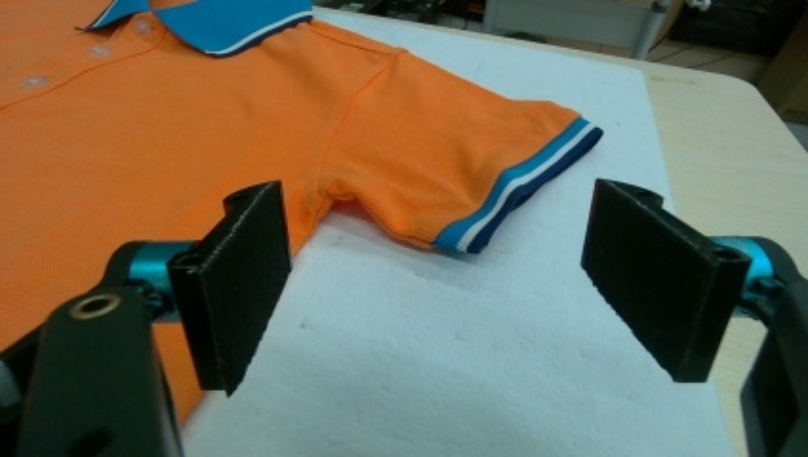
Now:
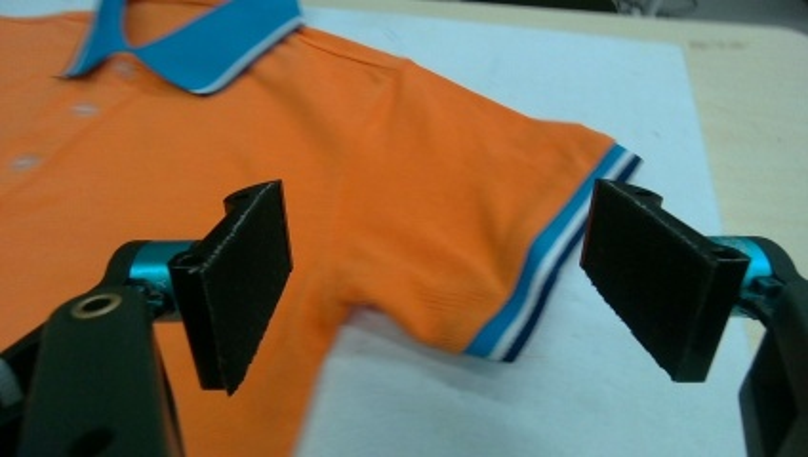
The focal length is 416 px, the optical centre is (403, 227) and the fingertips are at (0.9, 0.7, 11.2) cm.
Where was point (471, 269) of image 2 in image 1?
[446, 189]
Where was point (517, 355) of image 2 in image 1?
[481, 245]
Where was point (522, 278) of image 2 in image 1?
[490, 195]
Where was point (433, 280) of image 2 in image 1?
[411, 194]
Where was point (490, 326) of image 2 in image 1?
[459, 224]
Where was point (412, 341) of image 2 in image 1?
[386, 240]
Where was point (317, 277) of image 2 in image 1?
[305, 181]
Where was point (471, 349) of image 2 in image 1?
[440, 239]
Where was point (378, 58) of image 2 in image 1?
[377, 46]
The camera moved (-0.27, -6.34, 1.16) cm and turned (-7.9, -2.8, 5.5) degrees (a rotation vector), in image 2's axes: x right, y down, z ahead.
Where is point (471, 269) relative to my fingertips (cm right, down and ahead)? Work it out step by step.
In image 1: (446, 189)
Lens distortion: small
With the camera's turn undone = (446, 189) rotated by (7.9, 2.8, -5.5) degrees = (461, 125)
Disparity in y = 125 - 269 = -144 px
Pixels from centre = 125 - 227 = -102 px
Depth = (focal length · move down - pixels from centre · move ahead) / disparity = (416 · (-6.34) - (-102) · 1.16) / (-144) = (-2637.44 - (-118.32)) / (-144) = -2519.12 / (-144) = 17.5 cm
Right of the camera = (x - centre x) · depth / focal length = (471 - 403) · 17.5 / 416 = 2.9 cm
Down from the camera = (y - centre y) · depth / focal length = (269 - 227) · 17.5 / 416 = 1.8 cm
Offset = (right, down, depth) - fingertips = (2.9, 1.8, 17.5) - (0.9, 0.7, 11.2) = (2.0, 1.1, 6.3) cm
Between the fingers? no
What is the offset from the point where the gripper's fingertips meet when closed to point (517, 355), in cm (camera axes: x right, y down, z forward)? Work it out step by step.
In image 1: (481, 245)
Lens distortion: small
With the camera's turn undone = (481, 245) rotated by (7.9, 2.8, -5.5) degrees = (501, 179)
Disparity in y = 179 - 355 = -176 px
Pixels from centre = 179 - 227 = -48 px
Depth = (focal length · move down - pixels from centre · move ahead) / disparity = (416 · (-6.34) - (-48) · 1.16) / (-176) = (-2637.44 - (-55.68)) / (-176) = -2581.76 / (-176) = 14.7 cm
Right of the camera = (x - centre x) · depth / focal length = (517 - 403) · 14.7 / 416 = 4.0 cm
Down from the camera = (y - centre y) · depth / focal length = (355 - 227) · 14.7 / 416 = 4.5 cm
Offset = (right, down, depth) - fingertips = (4.0, 4.5, 14.7) - (0.9, 0.7, 11.2) = (3.1, 3.8, 3.5) cm
Between the fingers? no
